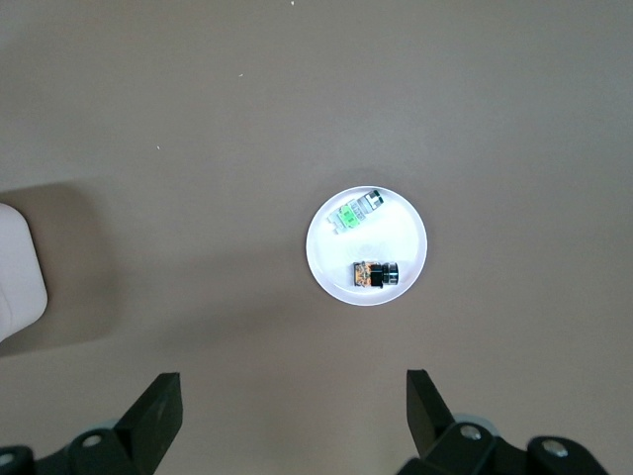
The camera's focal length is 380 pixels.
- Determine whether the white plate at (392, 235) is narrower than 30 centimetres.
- Yes
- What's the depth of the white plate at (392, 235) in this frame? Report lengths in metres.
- 0.595 metres
